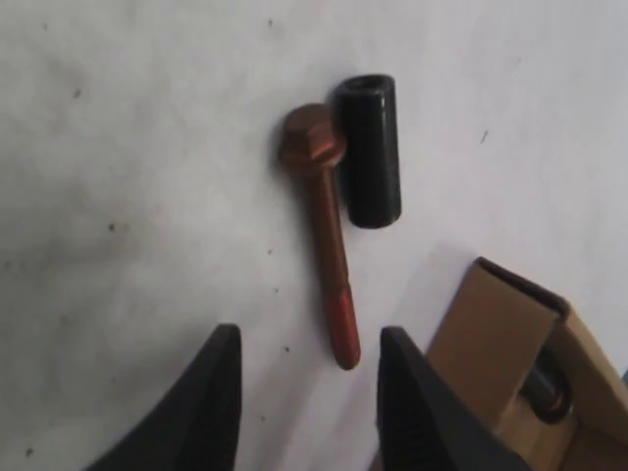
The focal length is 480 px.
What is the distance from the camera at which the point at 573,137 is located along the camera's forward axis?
0.191 meters

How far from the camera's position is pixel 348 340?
0.504 ft

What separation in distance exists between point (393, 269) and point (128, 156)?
0.096 meters

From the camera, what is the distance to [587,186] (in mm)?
208

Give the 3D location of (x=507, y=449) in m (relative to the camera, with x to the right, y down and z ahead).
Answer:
(0.031, 0.037, 0.076)

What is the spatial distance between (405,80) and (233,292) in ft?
0.265

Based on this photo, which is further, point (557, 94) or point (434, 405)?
point (557, 94)

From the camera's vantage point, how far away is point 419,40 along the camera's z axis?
0.466ft

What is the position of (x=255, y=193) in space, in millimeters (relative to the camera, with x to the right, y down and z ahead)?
(-15, -6, 129)

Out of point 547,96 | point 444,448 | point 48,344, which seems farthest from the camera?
point 547,96

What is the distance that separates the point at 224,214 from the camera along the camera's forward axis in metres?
0.125

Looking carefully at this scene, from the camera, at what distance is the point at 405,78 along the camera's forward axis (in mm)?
144

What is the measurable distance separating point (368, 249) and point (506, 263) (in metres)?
0.075

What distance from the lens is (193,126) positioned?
0.378 feet

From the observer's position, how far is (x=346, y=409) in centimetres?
17.3

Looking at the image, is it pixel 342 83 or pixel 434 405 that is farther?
pixel 342 83

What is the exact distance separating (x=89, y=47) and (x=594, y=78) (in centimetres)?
17.8
